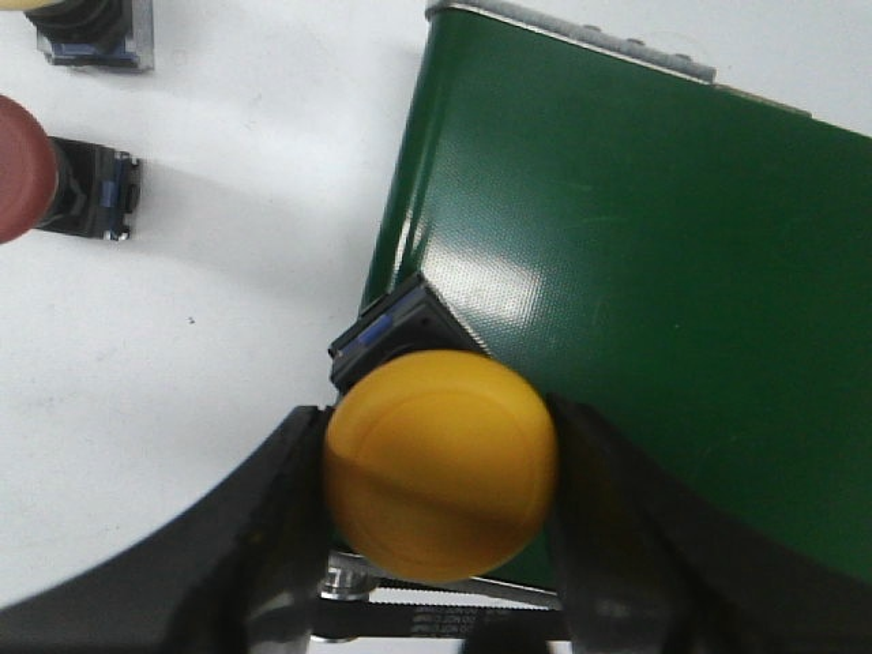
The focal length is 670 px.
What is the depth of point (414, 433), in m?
0.11
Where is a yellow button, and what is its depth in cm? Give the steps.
Position in the image: (440, 453)
Opposite edges: (324, 465), (555, 465)
Size in the image = 555 - 324 = 231 px
Real size ~ 3.9 cm
Distance = focal length * real size / size in the image = 670 * 3.9 / 231 = 11.3 cm
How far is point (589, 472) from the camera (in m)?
0.10
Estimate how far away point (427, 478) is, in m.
0.11
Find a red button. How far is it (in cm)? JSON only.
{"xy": [29, 164], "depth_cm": 16.5}
